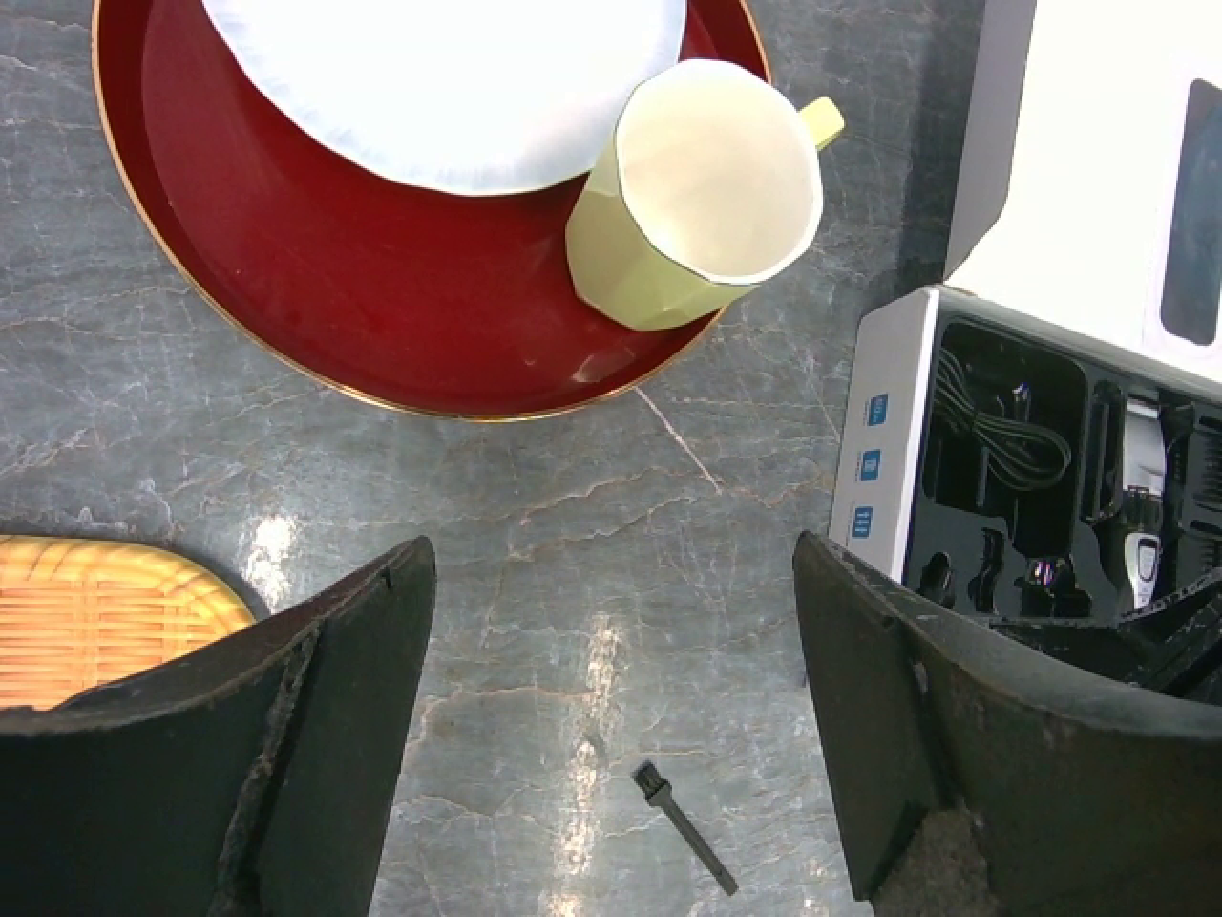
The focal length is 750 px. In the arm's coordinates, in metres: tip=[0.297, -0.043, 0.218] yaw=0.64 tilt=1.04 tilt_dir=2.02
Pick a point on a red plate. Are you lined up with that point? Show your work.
Red plate: at (422, 300)
Where the gripper would land if lowered straight down: (485, 557)
Gap right in the image: about -0.032 m
Gap up in the image: about 0.116 m
Image right, in the arm's axes = (cos(yaw), sin(yaw)) = (cos(0.64), sin(0.64)) = (0.802, 0.597)
Image up, in the arm's axes = (-sin(yaw), cos(yaw)) = (-0.597, 0.802)
Move = gap right * image right + gap up * image up = -0.032 * (0.802, 0.597) + 0.116 * (-0.597, 0.802) = (-0.095, 0.074) m
Goal = tip + move = (0.297, -0.043) + (-0.095, 0.074) = (0.202, 0.031) m
Distance to move = sqrt((-0.095)^2 + 0.074^2) = 0.120 m
Lined up (within 0.02 m)? 0.120 >= 0.02, so no
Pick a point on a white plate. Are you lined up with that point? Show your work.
White plate: at (461, 96)
Where the gripper would land if lowered straight down: (485, 557)
Gap right in the image: about -0.020 m
Gap up in the image: about 0.203 m
Image right, in the arm's axes = (cos(yaw), sin(yaw)) = (cos(0.64), sin(0.64)) = (0.802, 0.597)
Image up, in the arm's axes = (-sin(yaw), cos(yaw)) = (-0.597, 0.802)
Move = gap right * image right + gap up * image up = -0.020 * (0.802, 0.597) + 0.203 * (-0.597, 0.802) = (-0.137, 0.151) m
Goal = tip + move = (0.297, -0.043) + (-0.137, 0.151) = (0.160, 0.108) m
Distance to move = sqrt((-0.137)^2 + 0.151^2) = 0.204 m
Lined up (within 0.02 m)? 0.204 >= 0.02, so no
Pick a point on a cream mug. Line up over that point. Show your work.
Cream mug: at (701, 199)
Where the gripper would land if lowered straight down: (485, 557)
Gap right in the image: about 0.080 m
Gap up in the image: about 0.151 m
Image right, in the arm's axes = (cos(yaw), sin(yaw)) = (cos(0.64), sin(0.64)) = (0.802, 0.597)
Image up, in the arm's axes = (-sin(yaw), cos(yaw)) = (-0.597, 0.802)
Move = gap right * image right + gap up * image up = 0.080 * (0.802, 0.597) + 0.151 * (-0.597, 0.802) = (-0.026, 0.169) m
Goal = tip + move = (0.297, -0.043) + (-0.026, 0.169) = (0.271, 0.126) m
Distance to move = sqrt((-0.026)^2 + 0.169^2) = 0.171 m
Already lined up (within 0.02 m)? 0.171 >= 0.02, so no
